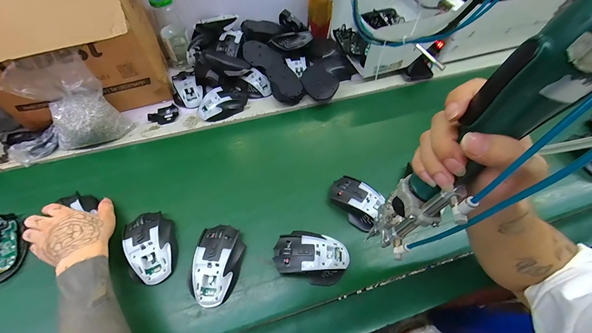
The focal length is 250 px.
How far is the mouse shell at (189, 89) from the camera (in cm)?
59.8
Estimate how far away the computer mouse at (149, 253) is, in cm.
40.3
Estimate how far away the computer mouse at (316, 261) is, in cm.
40.0
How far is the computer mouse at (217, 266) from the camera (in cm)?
38.8
